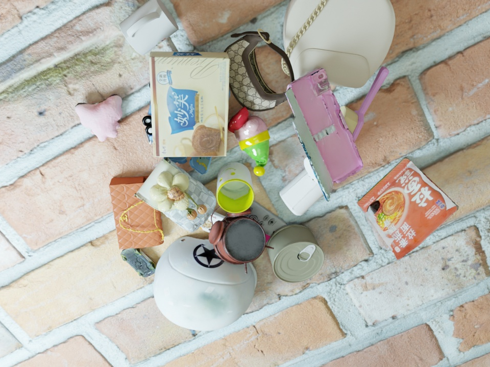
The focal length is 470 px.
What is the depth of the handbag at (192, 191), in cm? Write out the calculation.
Endpoints: (149, 175), (210, 217)
Physical span ~ 16.5 cm
Span in the image = sqrt((210 - 149)**2 + (217 - 175)**2) = 74 px
Depth = focal length * physical span / span in the image = 470 * 16.5 / 74 = 104.8 cm
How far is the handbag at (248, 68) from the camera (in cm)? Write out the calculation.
Endpoints: (258, 31), (258, 111)
Physical span ~ 16.3 cm
Span in the image = 111 - 31 = 80 px
Depth = focal length * physical span / span in the image = 470 * 16.3 / 80 = 95.8 cm
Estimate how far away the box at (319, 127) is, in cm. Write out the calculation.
Endpoints: (299, 77), (344, 180)
Physical span ~ 22.1 cm
Span in the image = sqrt((344 - 299)**2 + (180 - 77)**2) = 112 px
Depth = focal length * physical span / span in the image = 470 * 22.1 / 112 = 92.7 cm
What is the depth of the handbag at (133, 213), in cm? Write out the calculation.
Endpoints: (131, 177), (142, 248)
Physical span ~ 17.1 cm
Span in the image = sqrt((142 - 131)**2 + (248 - 177)**2) = 72 px
Depth = focal length * physical span / span in the image = 470 * 17.1 / 72 = 111.6 cm
